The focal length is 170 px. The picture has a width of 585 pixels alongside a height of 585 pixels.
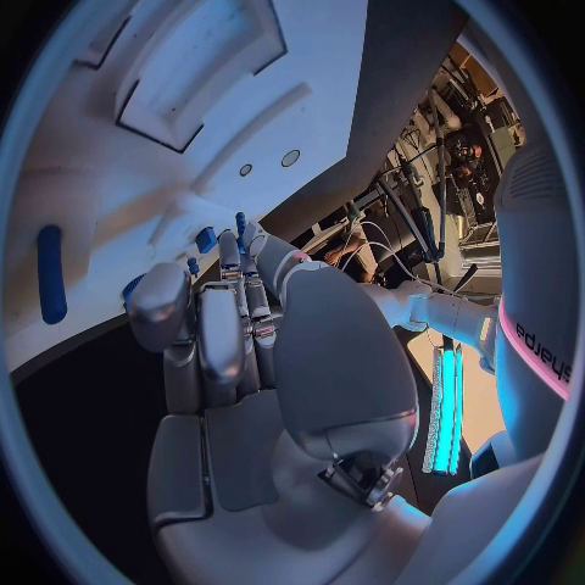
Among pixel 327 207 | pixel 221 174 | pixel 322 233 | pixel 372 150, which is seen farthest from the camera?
pixel 322 233

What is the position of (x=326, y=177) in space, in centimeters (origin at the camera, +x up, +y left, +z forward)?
(16.7, -6.8, 26.6)

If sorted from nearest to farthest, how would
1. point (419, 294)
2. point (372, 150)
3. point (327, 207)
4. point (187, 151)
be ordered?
1. point (187, 151)
2. point (372, 150)
3. point (419, 294)
4. point (327, 207)

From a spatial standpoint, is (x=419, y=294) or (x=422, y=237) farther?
(x=422, y=237)

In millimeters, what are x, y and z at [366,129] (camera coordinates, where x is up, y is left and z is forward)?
(184, -110, 173)

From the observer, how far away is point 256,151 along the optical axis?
114mm

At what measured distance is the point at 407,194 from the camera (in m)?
0.58

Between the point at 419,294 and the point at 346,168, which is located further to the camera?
the point at 419,294

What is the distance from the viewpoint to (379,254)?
1268mm

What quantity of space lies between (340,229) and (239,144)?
1546mm

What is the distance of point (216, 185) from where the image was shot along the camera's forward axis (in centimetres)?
12.2

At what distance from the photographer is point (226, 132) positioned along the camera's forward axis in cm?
8.5

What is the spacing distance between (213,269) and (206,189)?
25.3cm

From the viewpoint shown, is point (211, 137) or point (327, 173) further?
point (327, 173)

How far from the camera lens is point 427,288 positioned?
36.6cm

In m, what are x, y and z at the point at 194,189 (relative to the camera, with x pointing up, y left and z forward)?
(0.068, 0.078, 0.112)

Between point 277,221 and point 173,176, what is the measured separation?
0.26 meters

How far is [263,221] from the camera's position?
0.936 feet

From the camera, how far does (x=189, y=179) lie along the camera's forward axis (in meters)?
0.10

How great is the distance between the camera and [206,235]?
16.6cm

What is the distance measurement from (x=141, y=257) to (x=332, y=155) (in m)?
0.26

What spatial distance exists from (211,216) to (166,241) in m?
0.05

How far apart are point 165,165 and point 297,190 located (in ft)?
0.70
